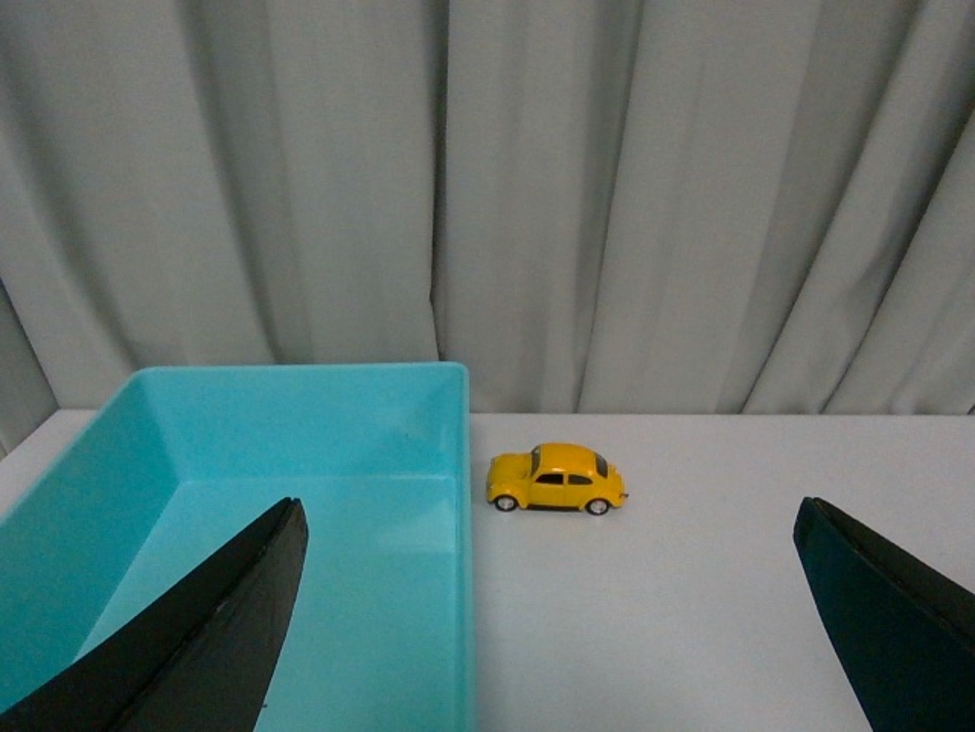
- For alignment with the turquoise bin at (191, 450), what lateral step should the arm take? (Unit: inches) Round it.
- 9 in to the left.
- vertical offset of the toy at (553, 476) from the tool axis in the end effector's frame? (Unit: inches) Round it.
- 9 in down.
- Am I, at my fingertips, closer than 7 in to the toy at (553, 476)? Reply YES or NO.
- NO.
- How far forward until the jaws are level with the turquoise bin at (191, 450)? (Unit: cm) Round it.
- About 30 cm.
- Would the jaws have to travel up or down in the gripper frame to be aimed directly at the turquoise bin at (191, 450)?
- Down.
